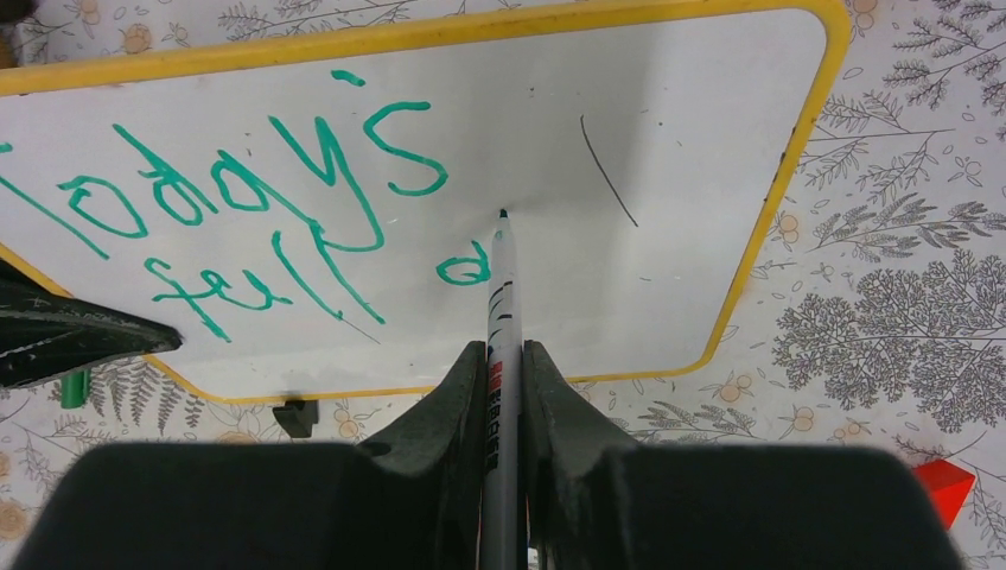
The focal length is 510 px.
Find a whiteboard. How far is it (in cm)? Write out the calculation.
Pixel: (301, 255)
Opposite edges: (12, 260), (782, 185)
Size in the image = sqrt((782 - 12)^2 + (260 - 185)^2) = 774 px
True size: about 29.5 cm
Distance = focal length * true size / size in the image = 510 * 29.5 / 774 = 19.4 cm
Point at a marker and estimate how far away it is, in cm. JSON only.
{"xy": [504, 539], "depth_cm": 9.2}
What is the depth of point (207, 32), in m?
0.319
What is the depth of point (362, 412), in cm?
33.0
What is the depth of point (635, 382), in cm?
31.6
